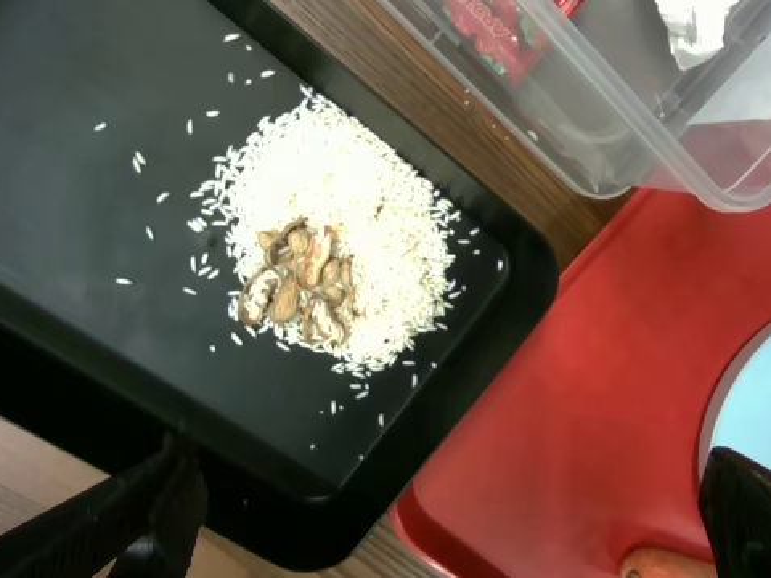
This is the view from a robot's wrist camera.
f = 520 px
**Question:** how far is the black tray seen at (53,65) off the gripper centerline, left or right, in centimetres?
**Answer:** 16.3 centimetres to the left

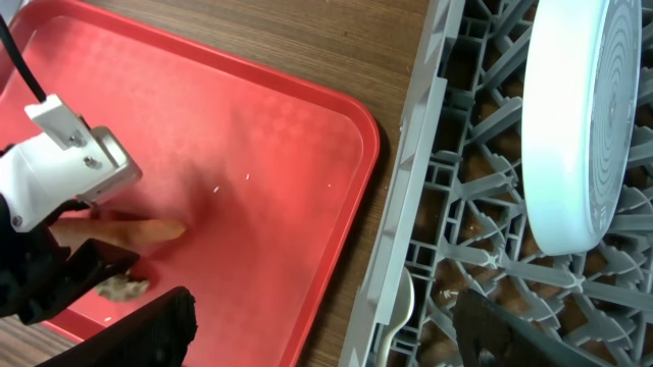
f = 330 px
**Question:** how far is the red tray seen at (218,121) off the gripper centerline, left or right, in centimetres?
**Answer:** 10.5 centimetres to the left

